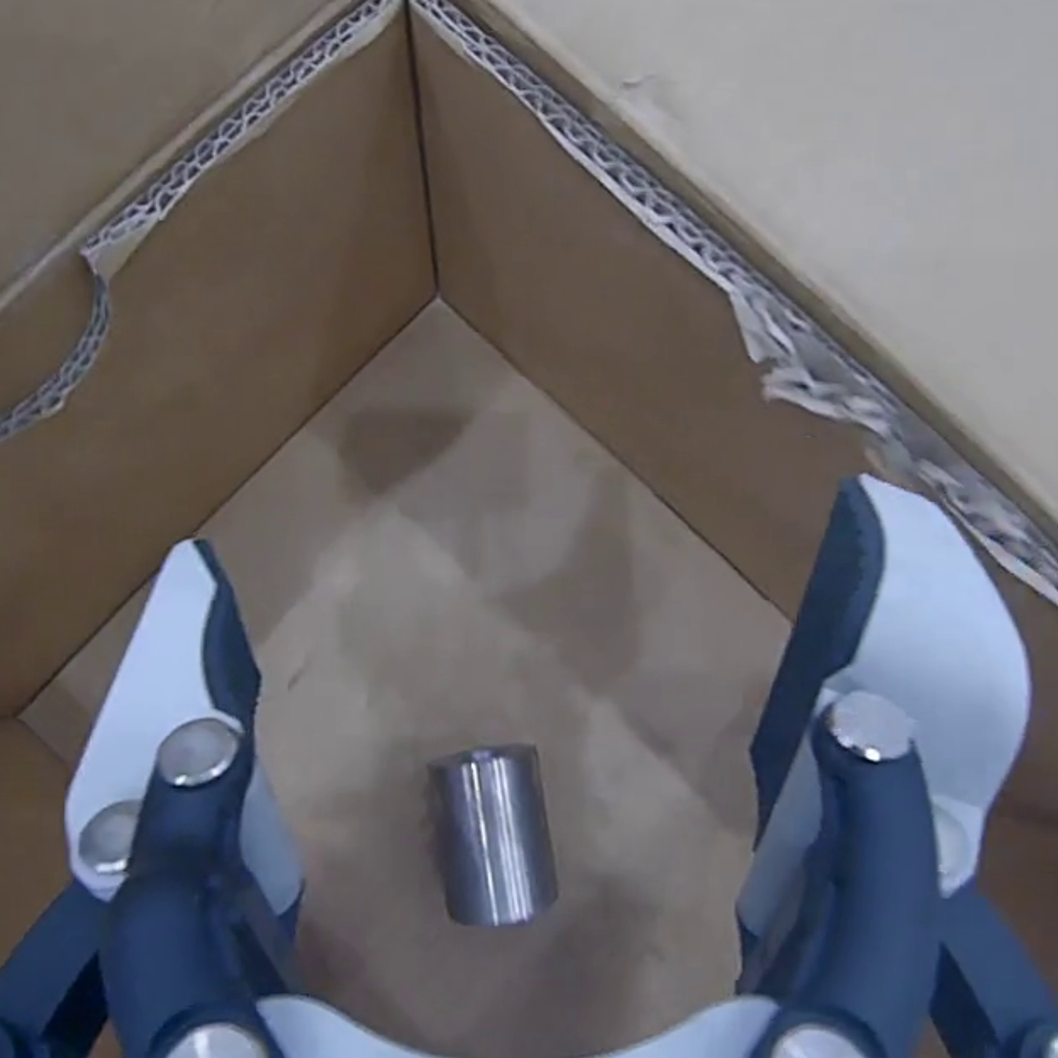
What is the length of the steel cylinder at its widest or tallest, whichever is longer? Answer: I make the steel cylinder about 5.3 cm.
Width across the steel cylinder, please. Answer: 3.6 cm, roughly.
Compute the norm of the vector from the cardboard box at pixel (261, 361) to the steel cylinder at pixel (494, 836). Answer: The distance is about 16.1 cm.
